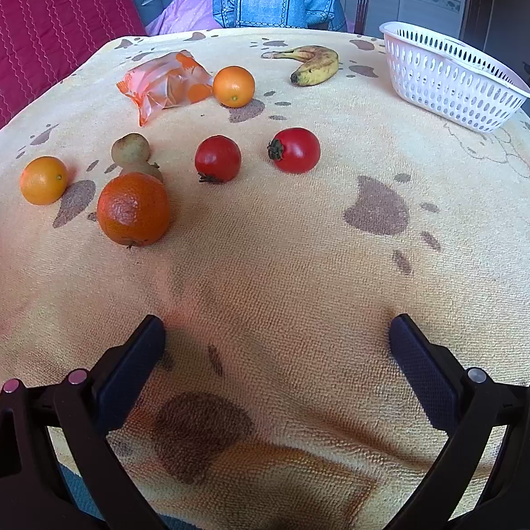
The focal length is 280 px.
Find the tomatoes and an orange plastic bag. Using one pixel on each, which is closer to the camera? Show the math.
Tomatoes: pixel (218, 159), depth ~ 14.9 cm
Orange plastic bag: pixel (165, 84), depth ~ 20.3 cm
Depths: 14.9 < 20.3
Answer: tomatoes
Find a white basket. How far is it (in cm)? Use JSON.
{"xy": [453, 77], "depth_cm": 16.6}
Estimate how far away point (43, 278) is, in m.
0.126
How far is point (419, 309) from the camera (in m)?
0.115
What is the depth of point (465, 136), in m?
0.207
